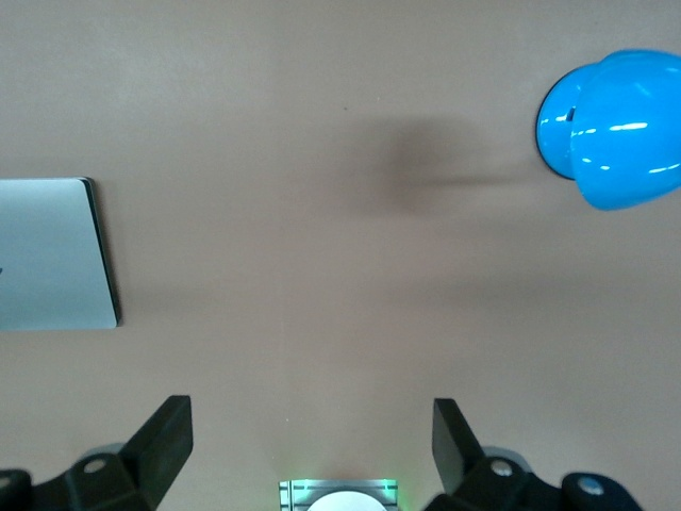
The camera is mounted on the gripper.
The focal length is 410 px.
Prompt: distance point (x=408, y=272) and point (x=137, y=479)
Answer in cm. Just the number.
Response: 48.4

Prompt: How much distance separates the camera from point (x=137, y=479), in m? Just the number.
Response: 0.112

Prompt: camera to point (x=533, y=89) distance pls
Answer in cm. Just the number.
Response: 50.6

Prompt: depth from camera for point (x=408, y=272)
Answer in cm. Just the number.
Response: 57.1

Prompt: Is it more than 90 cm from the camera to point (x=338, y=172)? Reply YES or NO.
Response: NO

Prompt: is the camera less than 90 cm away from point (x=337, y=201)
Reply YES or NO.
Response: YES

